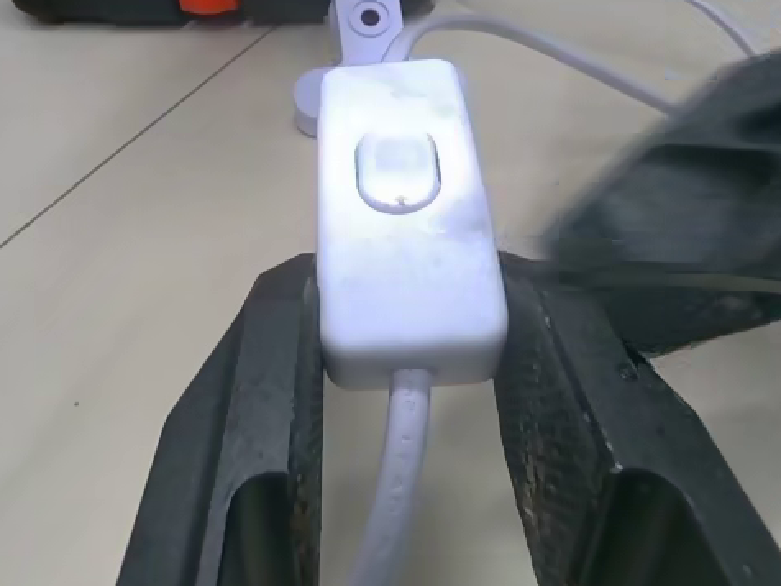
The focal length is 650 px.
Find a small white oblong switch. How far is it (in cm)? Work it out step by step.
Position in the image: (401, 206)
Opposite edges: (318, 230), (490, 220)
Apparent span = sqrt((490 - 318)^2 + (230 - 220)^2) = 172 px
Physical span: about 2.3 cm
Depth = focal length * physical span / apparent span = 650 * 2.3 / 172 = 8.7 cm
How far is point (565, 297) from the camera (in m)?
0.075
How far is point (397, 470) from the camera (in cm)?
7.9
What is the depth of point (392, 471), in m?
0.079
